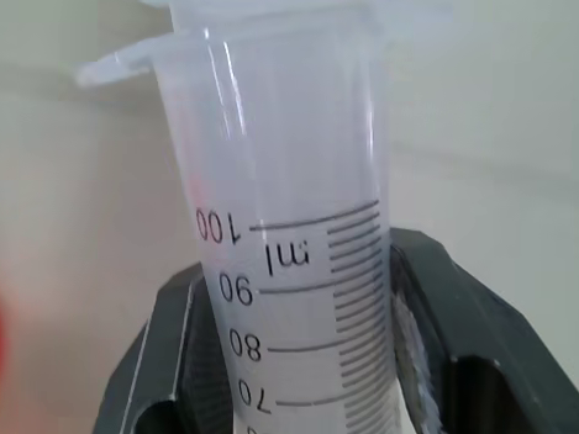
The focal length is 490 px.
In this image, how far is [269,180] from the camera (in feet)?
0.223

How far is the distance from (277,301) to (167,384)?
20mm

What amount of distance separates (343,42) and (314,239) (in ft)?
0.091

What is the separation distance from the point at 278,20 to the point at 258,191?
0.076 ft

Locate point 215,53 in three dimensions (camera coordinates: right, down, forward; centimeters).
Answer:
(-1.0, -2.2, 6.7)

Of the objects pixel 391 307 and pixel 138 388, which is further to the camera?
pixel 391 307

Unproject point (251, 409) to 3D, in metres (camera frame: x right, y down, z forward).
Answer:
(-0.006, 0.032, 0.078)

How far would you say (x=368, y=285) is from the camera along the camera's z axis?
0.075 metres

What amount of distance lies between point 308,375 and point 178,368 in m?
0.022

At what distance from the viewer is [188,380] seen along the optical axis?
0.198 feet

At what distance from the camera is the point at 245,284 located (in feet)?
0.235

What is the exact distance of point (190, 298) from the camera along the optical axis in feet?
0.237

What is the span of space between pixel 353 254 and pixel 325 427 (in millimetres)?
29

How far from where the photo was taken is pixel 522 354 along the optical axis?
0.062 m

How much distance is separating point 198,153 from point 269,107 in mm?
12

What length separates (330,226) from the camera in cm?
7.0

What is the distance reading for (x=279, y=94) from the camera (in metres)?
0.067

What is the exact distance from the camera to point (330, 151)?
2.73 inches

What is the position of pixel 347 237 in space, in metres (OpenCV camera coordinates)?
(0.008, 0.003, 0.072)
